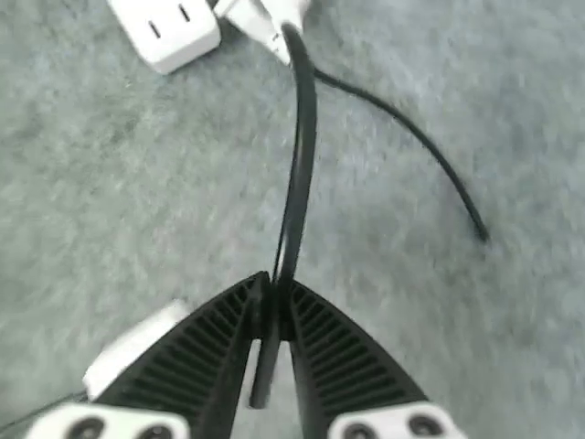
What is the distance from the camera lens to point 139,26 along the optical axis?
0.480ft

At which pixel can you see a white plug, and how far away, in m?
[262,19], 0.160 m

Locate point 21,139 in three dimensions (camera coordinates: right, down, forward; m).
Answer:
(-0.114, -0.033, 0.168)

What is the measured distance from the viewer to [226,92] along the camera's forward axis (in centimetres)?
17.6

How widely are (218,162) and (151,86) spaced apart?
0.04 metres

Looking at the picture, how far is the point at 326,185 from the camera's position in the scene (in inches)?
7.45

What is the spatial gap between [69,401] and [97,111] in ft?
0.43

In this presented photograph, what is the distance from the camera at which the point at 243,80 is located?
0.577 ft

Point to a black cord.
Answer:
(302, 136)

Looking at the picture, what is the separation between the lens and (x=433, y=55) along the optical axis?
0.19 metres

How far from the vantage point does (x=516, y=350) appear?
22.0cm

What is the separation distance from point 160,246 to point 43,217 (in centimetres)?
4.9

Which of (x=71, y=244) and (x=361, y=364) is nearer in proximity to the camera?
(x=361, y=364)

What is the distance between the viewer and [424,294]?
0.21 m

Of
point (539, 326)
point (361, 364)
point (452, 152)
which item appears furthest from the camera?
point (539, 326)

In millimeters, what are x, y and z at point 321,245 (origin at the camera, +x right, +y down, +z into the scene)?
(9, 12, 194)

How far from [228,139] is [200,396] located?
120 millimetres

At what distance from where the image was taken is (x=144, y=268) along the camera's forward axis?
185 millimetres

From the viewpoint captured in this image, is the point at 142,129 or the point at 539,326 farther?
the point at 539,326
